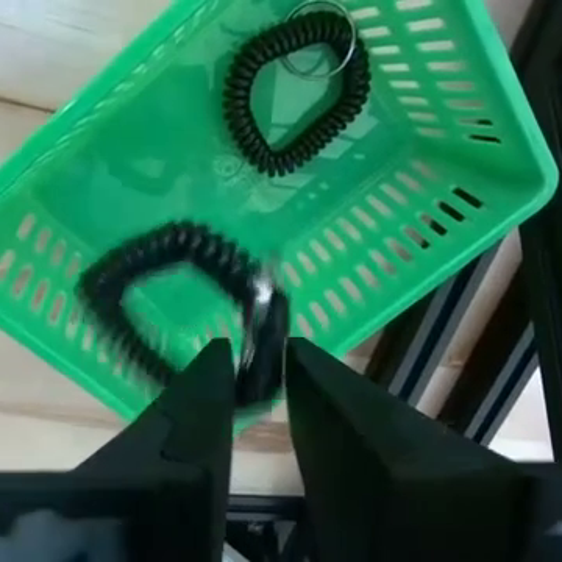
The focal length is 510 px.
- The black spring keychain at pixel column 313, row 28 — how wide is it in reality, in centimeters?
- Roughly 5.2 centimeters
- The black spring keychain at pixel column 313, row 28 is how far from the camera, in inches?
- Roughly 6.4 inches
